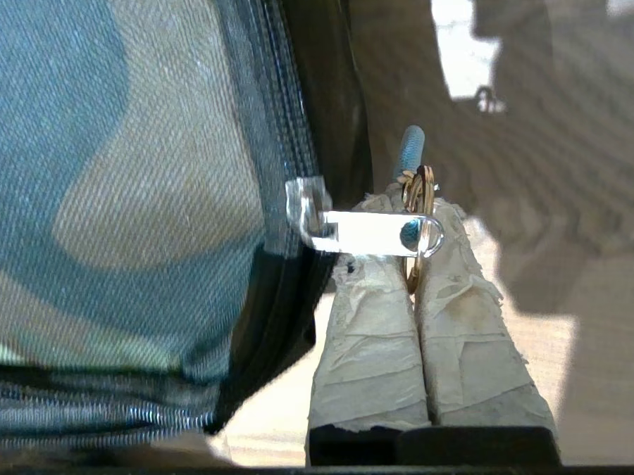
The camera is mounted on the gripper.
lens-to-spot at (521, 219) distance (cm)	27.7
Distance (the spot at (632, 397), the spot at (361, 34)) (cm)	32.2
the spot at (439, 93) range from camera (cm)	25.6
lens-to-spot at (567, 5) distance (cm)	22.2
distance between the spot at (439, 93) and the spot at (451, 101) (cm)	0.8
